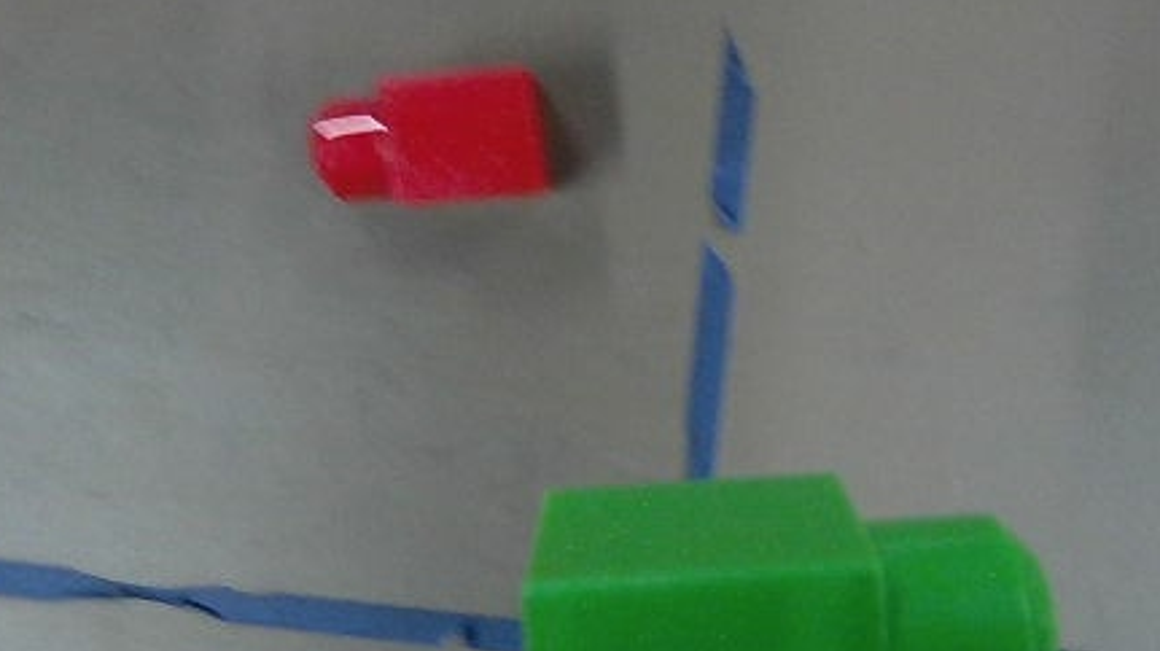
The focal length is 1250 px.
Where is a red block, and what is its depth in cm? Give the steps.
Position in the image: (445, 135)
Opposite edges: (310, 148), (544, 128)
Size in the image = √((544 − 310)² + (148 − 128)²) = 235 px
True size ≈ 5.8 cm
Depth = focal length × true size ÷ size in the image = 1250 × 5.8 ÷ 235 = 30.9 cm
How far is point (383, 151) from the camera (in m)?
0.307
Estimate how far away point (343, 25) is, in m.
0.335
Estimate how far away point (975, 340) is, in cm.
35.0
